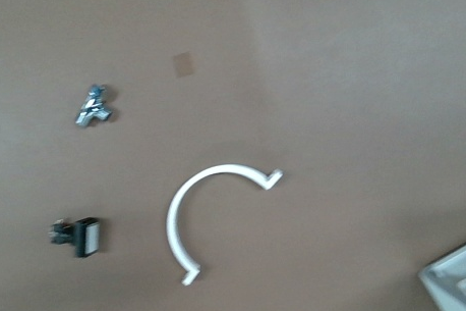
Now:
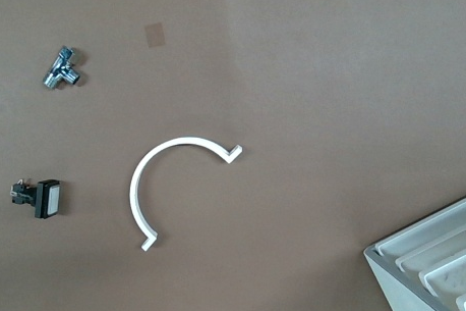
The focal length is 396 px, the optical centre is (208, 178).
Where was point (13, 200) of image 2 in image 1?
[53, 240]
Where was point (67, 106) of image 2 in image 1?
[101, 143]
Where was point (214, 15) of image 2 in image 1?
[241, 40]
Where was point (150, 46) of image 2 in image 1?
[179, 76]
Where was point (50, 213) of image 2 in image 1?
[90, 251]
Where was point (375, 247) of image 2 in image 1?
[433, 268]
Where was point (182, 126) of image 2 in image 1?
[217, 155]
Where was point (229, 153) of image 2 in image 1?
[267, 178]
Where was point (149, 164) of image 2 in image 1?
[185, 196]
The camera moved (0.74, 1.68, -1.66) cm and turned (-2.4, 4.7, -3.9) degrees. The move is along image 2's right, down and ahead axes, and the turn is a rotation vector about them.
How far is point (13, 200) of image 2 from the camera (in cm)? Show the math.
Same point in image 1: (53, 240)
Lens distortion: small
Corrected for the turn = (53, 240) rotated by (2.4, -4.7, 3.9) degrees = (12, 213)
Shift in y = 213 - 200 = 13 px
Pixels from centre = 213 - 178 = 35 px
Depth = (focal length * move down - pixels from centre * move ahead) / shift = (396 * 1.68 - 35 * (-1.66)) / 13 = (665.28 - (-58.1)) / 13 = 723.38 / 13 = 55.6 cm
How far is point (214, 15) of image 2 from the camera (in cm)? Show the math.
Same point in image 1: (241, 40)
Lens distortion: small
Corrected for the turn = (241, 40) rotated by (2.4, -4.7, 3.9) degrees = (219, 23)
Shift in y = 23 - 15 = 8 px, too small to triangulate
Depth ~ 53.0 cm
